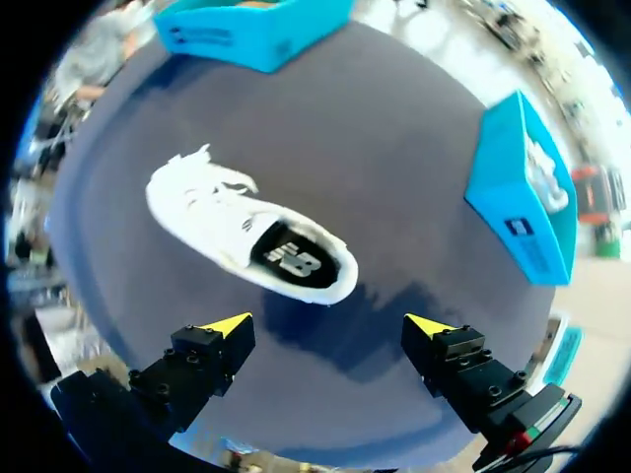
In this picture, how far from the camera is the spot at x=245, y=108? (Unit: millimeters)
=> 259 millimeters
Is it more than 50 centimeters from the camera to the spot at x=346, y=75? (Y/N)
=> N
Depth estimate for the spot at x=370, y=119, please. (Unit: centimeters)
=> 29.0 centimeters
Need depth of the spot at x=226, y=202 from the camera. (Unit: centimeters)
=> 17.1 centimeters
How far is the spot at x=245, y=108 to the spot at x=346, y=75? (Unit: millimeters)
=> 188 millimeters
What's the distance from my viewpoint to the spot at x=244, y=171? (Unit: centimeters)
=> 25.9 centimeters
